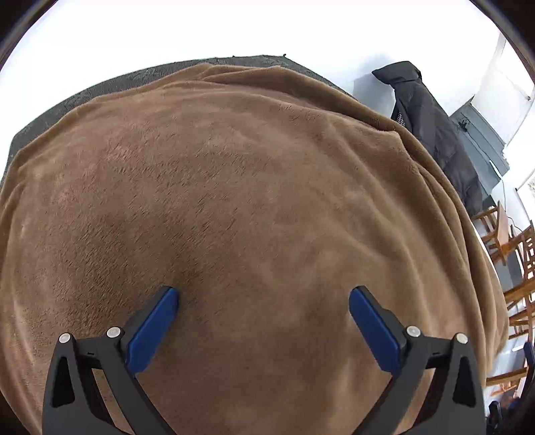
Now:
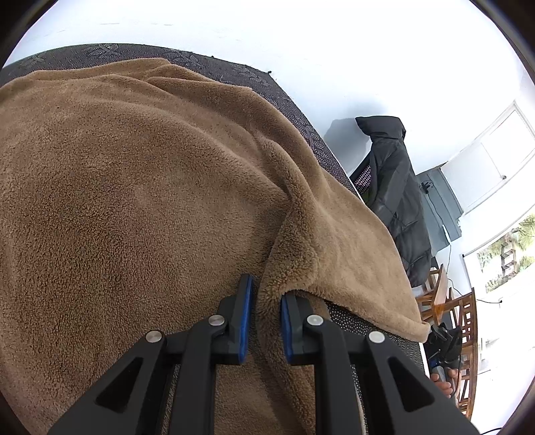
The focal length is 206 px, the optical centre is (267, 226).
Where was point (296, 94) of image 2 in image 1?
[312, 66]
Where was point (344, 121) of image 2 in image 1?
[363, 78]
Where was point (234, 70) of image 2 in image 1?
[257, 61]
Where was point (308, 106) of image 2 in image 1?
[327, 73]
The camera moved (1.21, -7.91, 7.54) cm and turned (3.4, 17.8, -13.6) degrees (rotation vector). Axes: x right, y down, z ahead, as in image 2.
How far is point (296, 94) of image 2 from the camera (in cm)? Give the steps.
In image 1: (312, 66)
Lens distortion: too large to triangulate
Depth ≈ 54.4 cm
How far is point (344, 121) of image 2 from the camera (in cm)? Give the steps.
In image 1: (363, 78)
Lens distortion: too large to triangulate
Depth ≈ 71.2 cm
